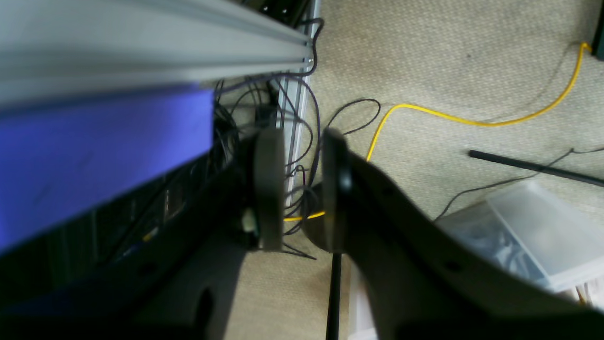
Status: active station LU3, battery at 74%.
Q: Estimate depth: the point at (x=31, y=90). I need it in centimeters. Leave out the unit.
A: 10.2
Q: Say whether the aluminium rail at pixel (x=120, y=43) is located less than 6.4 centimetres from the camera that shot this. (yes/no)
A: no
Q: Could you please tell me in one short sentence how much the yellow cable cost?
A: I'm sorry, but I can't tell the price of the yellow cable from a photo.
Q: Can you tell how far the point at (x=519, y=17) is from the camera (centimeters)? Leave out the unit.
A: 56.6
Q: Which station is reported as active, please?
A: Station LU3
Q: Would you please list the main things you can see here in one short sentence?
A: I can see dark gripper fingers, a yellow cable, several thin black wires, a clear plastic container, and a blue and silver structure on a pale speckled surface.
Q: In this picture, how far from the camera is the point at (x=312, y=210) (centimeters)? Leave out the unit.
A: 72.5
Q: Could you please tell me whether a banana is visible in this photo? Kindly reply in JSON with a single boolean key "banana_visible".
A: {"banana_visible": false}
